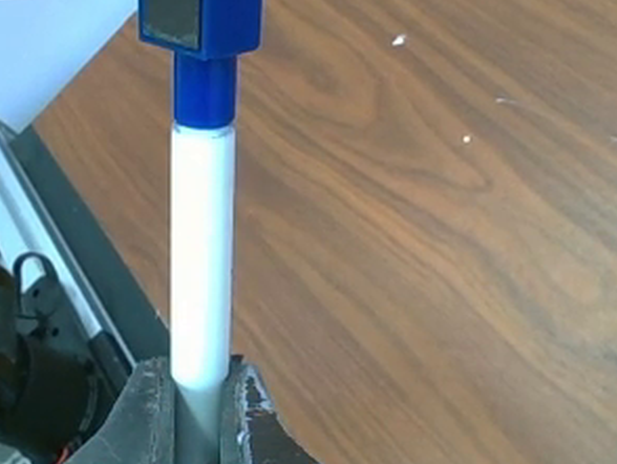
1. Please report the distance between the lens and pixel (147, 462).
About 0.093 meters.
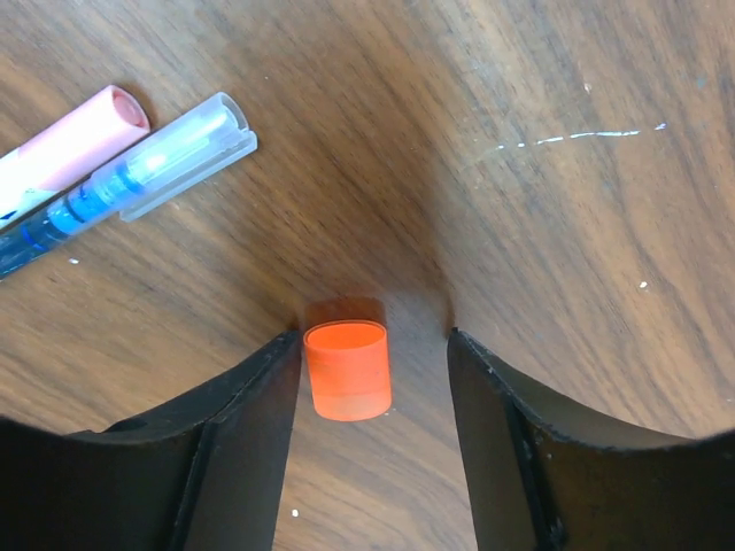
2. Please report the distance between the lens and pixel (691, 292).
About 0.151 meters.
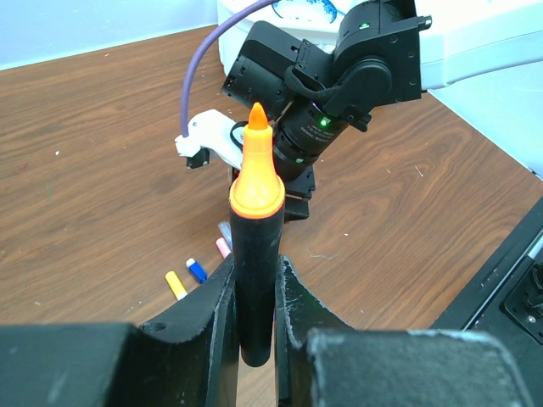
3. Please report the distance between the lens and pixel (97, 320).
About 0.355 meters.
